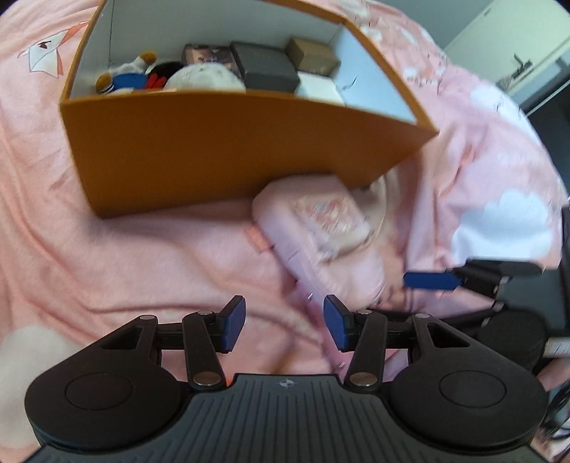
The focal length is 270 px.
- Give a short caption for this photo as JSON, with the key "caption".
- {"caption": "A black gripper over rumpled pink bedding, near an open box of small items"}
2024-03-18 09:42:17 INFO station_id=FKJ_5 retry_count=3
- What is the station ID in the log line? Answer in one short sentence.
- The station ID is FKJ_5.
- From the camera, how far is the surface at (431,164) in centimeters?
- Maybe 26.4 centimeters.
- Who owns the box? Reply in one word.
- Unknown
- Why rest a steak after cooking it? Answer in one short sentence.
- Resting helps the steak keep more of its juices when it is cut.
- ok so the surface at (209,241) and the surface at (461,49), which one is further away from the camera in this shot
- the surface at (461,49)
- Please report the distance between the lens and the surface at (222,17). [centimeters]
- About 22.5 centimeters from the camera.
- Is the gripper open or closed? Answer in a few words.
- It is open.
- Tell me how far into the scene the pink bedspread seen at (106,249) sits, measured from the camera. [centimeters]
- About 15.2 centimeters from the camera.
